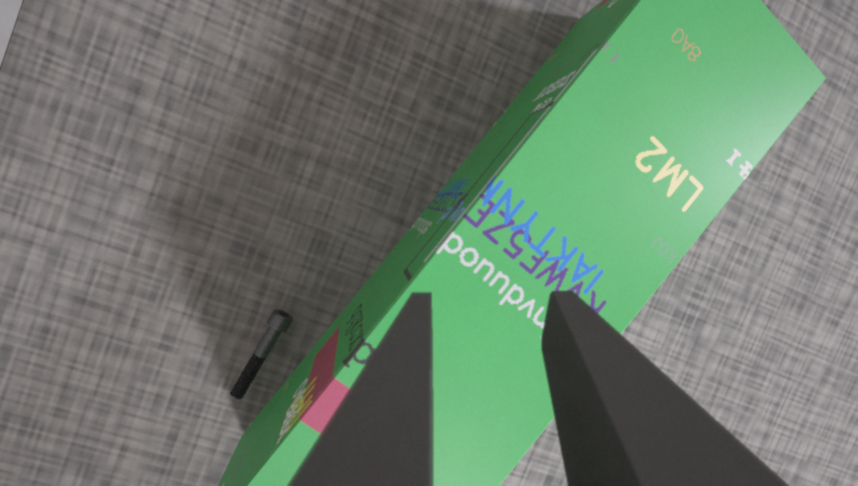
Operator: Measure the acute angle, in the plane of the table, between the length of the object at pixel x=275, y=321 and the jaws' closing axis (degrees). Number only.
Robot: 58
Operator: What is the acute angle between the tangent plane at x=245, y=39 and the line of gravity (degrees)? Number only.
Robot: 90
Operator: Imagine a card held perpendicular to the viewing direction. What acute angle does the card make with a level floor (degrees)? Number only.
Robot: 11
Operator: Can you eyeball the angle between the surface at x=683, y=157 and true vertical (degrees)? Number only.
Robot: 90
